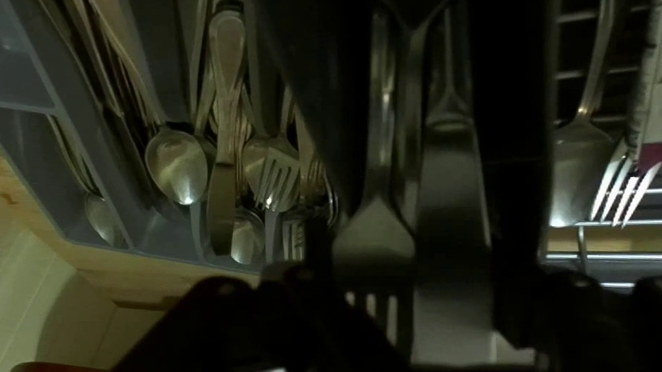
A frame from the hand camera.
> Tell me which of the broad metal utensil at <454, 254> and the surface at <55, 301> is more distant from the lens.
surface at <55, 301>
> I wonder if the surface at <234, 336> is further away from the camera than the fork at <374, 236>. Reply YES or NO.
NO.
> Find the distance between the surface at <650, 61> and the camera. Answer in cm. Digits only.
17.8
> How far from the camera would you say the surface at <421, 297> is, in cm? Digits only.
14.0
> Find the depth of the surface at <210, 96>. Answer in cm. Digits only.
32.4
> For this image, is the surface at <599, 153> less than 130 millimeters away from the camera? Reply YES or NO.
NO.
